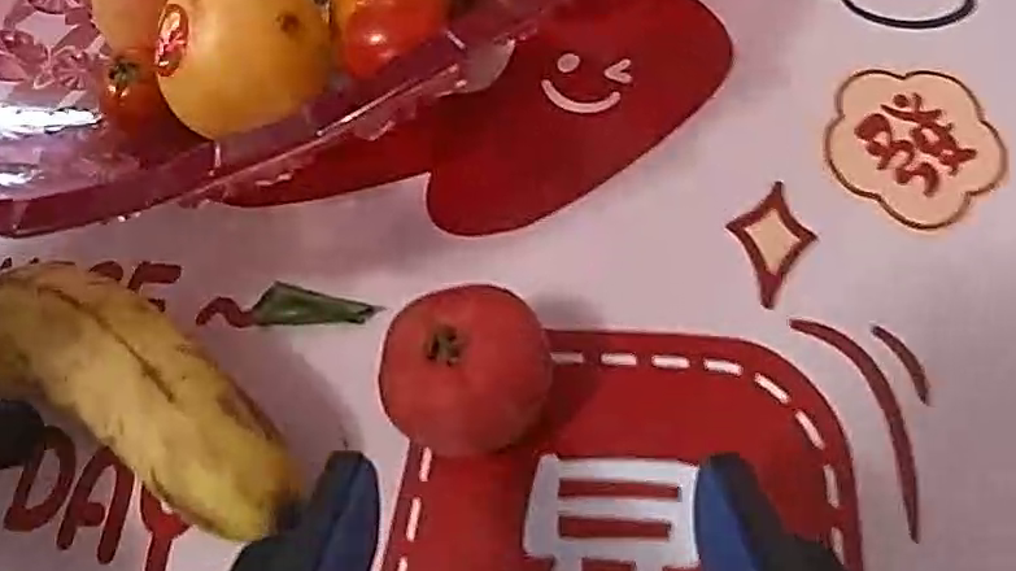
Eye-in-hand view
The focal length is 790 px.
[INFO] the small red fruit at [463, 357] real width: 3 cm
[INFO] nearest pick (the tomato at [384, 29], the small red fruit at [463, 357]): The small red fruit
